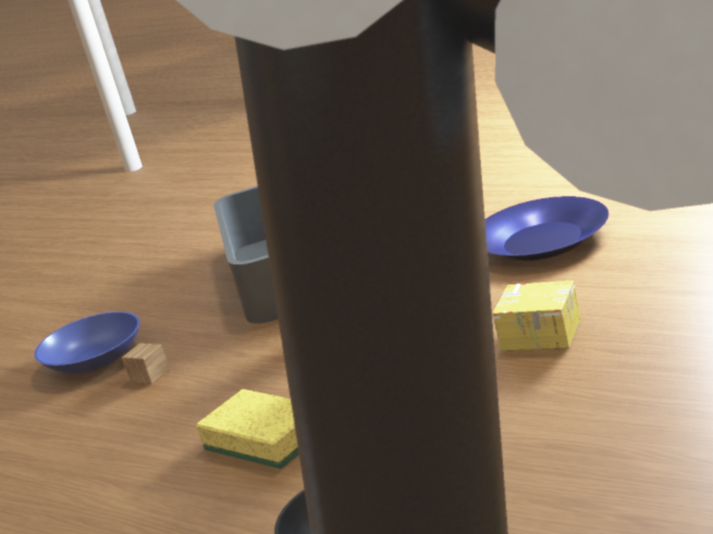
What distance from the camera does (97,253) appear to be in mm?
1767

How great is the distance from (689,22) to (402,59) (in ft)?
0.30

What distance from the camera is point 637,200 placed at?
437 mm

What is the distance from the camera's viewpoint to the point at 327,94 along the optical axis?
1.411 ft

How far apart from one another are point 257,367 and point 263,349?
0.04 m

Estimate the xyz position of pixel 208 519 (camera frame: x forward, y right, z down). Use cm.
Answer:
(109.0, -12.5, 21.2)

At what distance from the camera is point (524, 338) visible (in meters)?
1.22

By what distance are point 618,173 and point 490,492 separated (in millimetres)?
153

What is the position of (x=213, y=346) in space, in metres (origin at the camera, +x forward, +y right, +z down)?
(1.402, -0.154, 0.086)

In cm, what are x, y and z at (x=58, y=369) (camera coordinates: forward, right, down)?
(139.5, -32.1, 11.0)

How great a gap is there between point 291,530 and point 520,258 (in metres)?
0.51

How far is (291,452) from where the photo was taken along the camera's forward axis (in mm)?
1144

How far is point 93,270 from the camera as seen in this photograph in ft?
5.62

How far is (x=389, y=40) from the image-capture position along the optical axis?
16.66 inches

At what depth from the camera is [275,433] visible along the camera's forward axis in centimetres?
113.6

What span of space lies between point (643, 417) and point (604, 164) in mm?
671

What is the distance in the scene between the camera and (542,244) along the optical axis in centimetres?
142.5

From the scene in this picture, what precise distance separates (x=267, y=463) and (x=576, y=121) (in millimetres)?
762
